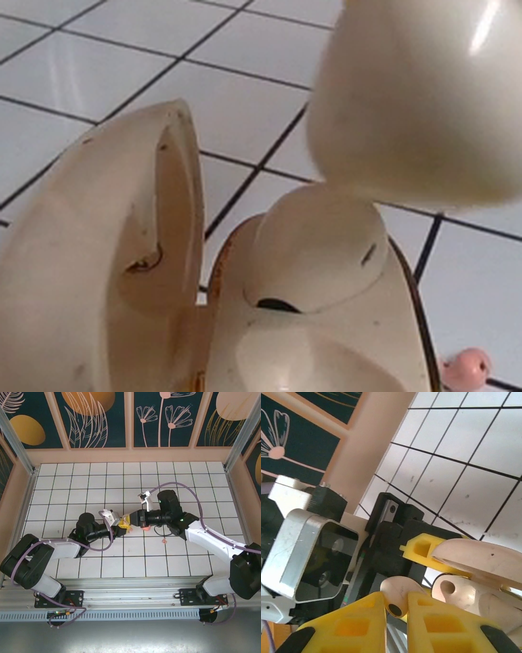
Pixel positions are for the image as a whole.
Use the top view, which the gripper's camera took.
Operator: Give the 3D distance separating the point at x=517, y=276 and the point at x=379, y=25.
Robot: 331 millimetres
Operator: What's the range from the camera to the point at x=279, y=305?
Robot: 79 millimetres
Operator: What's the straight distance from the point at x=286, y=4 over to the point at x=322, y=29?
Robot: 52 millimetres
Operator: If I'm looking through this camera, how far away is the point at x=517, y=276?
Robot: 350 millimetres
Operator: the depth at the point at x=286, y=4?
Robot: 608 millimetres
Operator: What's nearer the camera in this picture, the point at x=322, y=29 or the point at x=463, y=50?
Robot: the point at x=463, y=50
